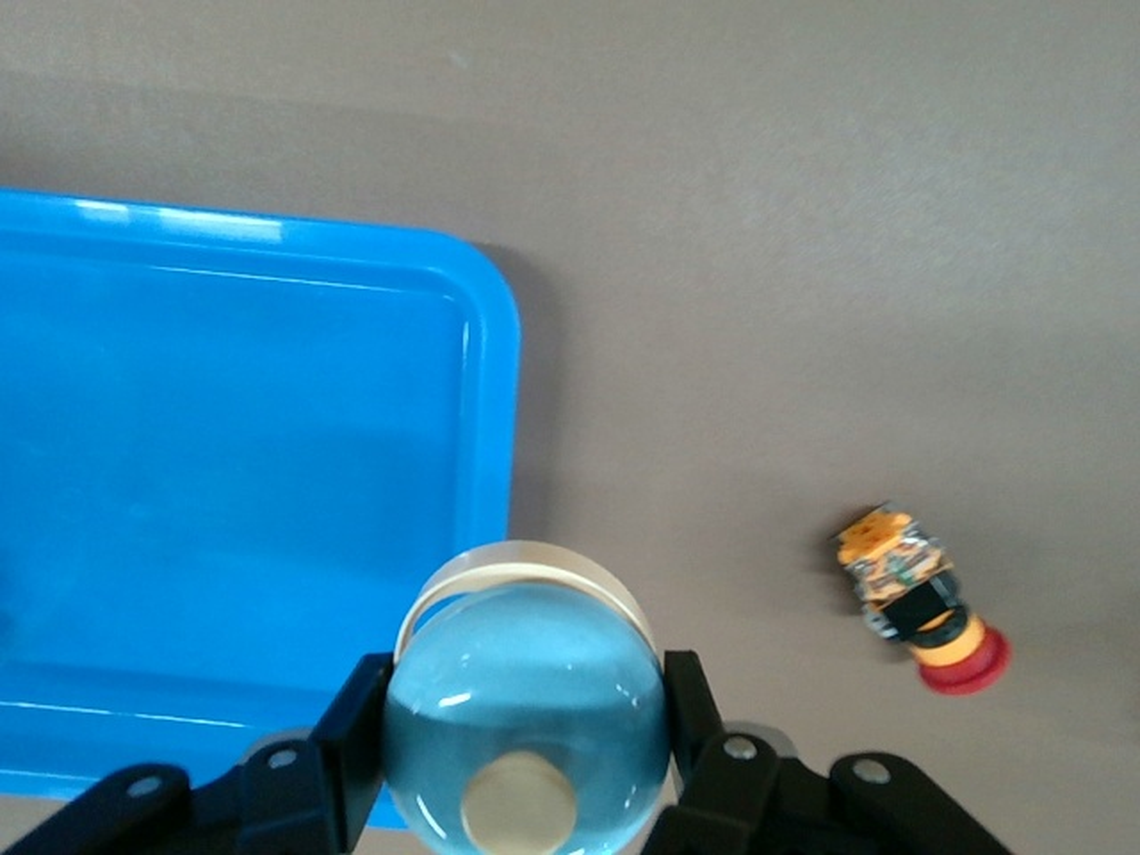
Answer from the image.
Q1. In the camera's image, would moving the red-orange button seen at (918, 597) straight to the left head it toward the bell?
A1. yes

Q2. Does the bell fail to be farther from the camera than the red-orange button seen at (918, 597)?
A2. yes

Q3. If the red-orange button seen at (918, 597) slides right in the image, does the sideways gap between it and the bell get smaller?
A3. no

